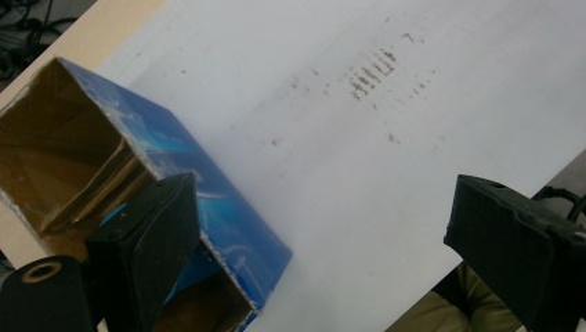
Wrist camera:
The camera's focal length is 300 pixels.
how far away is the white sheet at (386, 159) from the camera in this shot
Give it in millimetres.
367 mm.
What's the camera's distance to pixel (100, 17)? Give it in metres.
0.420 m.
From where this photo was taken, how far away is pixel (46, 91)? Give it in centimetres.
24.8 cm.
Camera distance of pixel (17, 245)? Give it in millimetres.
422 mm.
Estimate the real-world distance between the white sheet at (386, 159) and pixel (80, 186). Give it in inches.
13.2 in.
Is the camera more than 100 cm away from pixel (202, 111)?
No.
